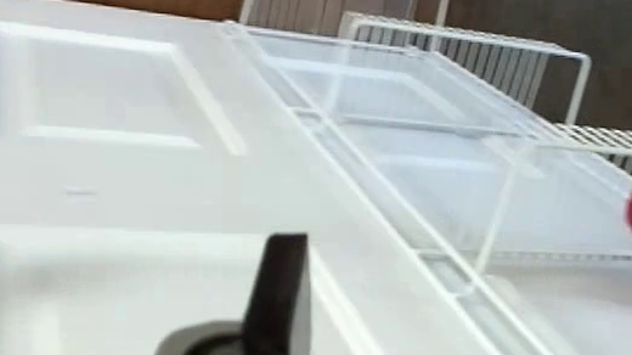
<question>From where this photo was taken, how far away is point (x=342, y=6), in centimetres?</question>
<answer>approximately 135.2 centimetres</answer>
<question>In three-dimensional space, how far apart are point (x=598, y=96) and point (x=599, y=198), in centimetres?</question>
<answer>approximately 76.4 centimetres</answer>
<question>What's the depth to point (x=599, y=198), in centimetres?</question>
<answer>approximately 88.3 centimetres</answer>
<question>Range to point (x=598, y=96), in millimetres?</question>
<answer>approximately 1591 millimetres</answer>
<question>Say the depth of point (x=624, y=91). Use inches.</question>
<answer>approximately 63.2 inches</answer>
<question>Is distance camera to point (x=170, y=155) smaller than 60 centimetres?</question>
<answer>nope</answer>
